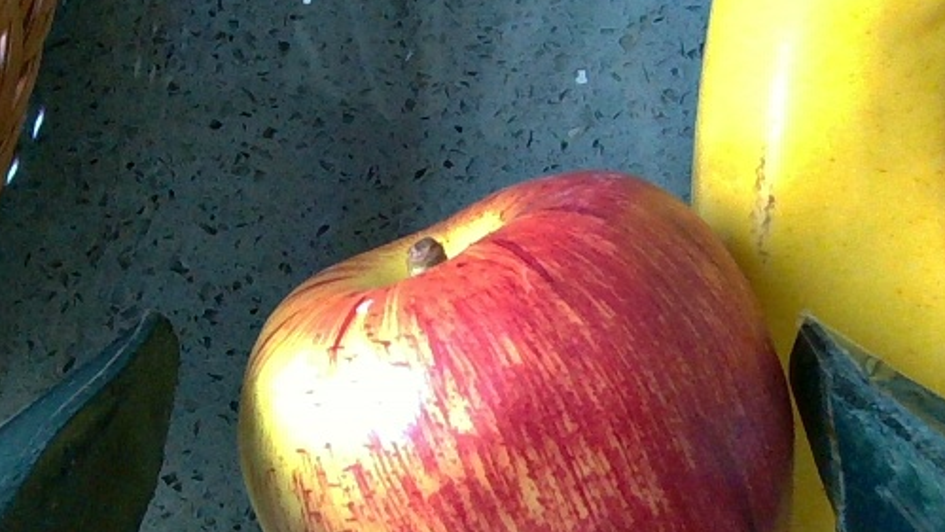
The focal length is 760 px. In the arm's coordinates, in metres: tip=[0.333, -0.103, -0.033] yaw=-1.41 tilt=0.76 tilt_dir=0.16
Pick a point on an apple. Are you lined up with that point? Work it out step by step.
Apple: at (523, 402)
Going straight down, the gripper lands at: (474, 341)
Offset right in the picture ≈ 0.002 m
Offset up in the picture ≈ -0.006 m
Picture right, in the arm's axes = (cos(yaw), sin(yaw)) = (cos(-1.41), sin(-1.41)) = (0.160, -0.987)
Picture up, in the arm's axes = (-sin(yaw), cos(yaw)) = (0.987, 0.160)
Move = offset right * picture right + offset up * picture up = 0.002 * (0.160, -0.987) + (-0.006) * (0.987, 0.160) = (-0.006, -0.003) m
New position = tip + move = (0.333, -0.103) + (-0.006, -0.003) = (0.327, -0.106) m
Distance to move = sqrt((-0.006)^2 + (-0.003)^2) = 0.007 m
Lined up (within 0.02 m)? 0.007 < 0.02, so yes
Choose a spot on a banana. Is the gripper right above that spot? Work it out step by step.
Banana: at (855, 97)
Going straight down, the gripper lands at: (474, 341)
Offset right in the picture ≈ 0.057 m
Offset up in the picture ≈ 0.037 m
Picture right, in the arm's axes = (cos(yaw), sin(yaw)) = (cos(-1.41), sin(-1.41)) = (0.160, -0.987)
Picture up, in the arm's axes = (-sin(yaw), cos(yaw)) = (0.987, 0.160)
Move = offset right * picture right + offset up * picture up = 0.057 * (0.160, -0.987) + 0.037 * (0.987, 0.160) = (0.046, -0.050) m
New position = tip + move = (0.333, -0.103) + (0.046, -0.050) = (0.379, -0.153) m
Distance to move = sqrt(0.046^2 + (-0.050)^2) = 0.068 m
Lined up (within 0.02 m)? 0.068 >= 0.02, so no
